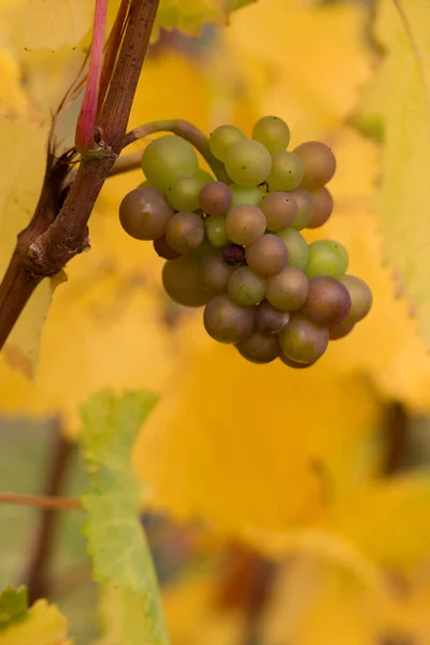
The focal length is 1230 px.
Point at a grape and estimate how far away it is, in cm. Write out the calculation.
Position in the image: (169, 160)
Edge pixels: (143, 171), (194, 151)
Size in the image = √((194 − 143)² + (171 − 151)²) = 55 px
Real size ≈ 1.4 cm
Depth = focal length × real size / size in the image = 1230 × 1.4 / 55 = 31.3 cm
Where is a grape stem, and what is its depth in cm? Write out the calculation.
Position in the image: (181, 132)
Edge pixels: (127, 132), (223, 163)
Size in the image = √((223 − 127)² + (163 − 132)²) = 101 px
Real size ≈ 2.6 cm
Depth = focal length × real size / size in the image = 1230 × 2.6 / 101 = 31.7 cm
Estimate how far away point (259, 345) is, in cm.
31.4
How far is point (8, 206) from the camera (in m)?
0.348
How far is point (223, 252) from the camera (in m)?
0.313
